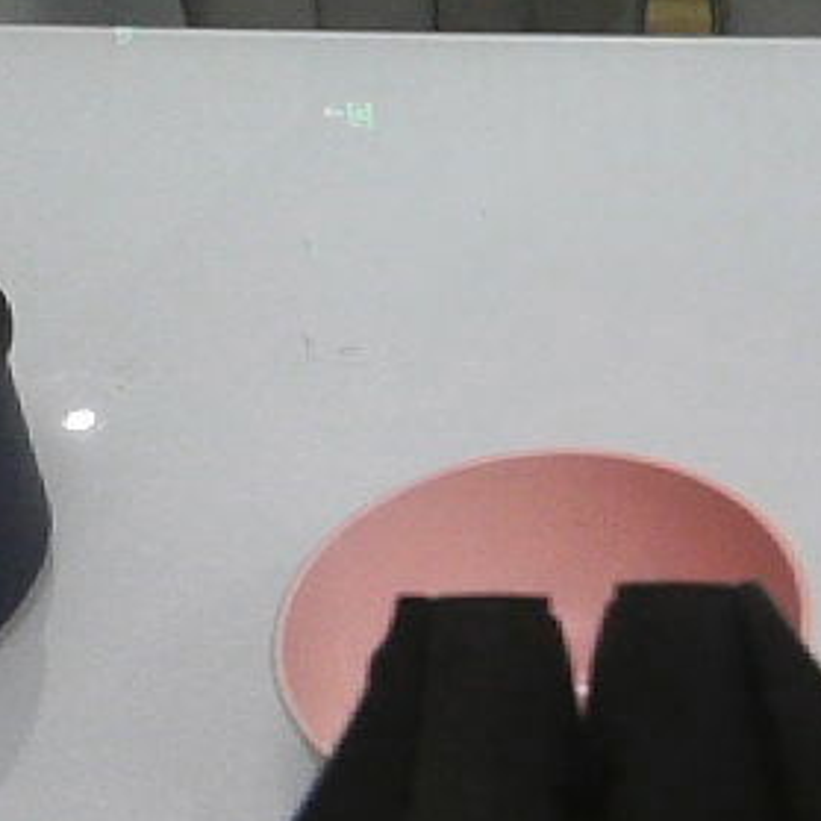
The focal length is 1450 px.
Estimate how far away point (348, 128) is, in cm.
82.4
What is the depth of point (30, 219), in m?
0.750
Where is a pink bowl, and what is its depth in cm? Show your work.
Location: (557, 531)
Opposite edges: (276, 637), (762, 520)
Apparent span = sqrt((762 - 276)^2 + (637 - 520)^2) = 500 px
Real span: about 13.6 cm
Depth = focal length * real span / apparent span = 1450 * 13.6 / 500 = 39.4 cm
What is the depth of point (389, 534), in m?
0.409
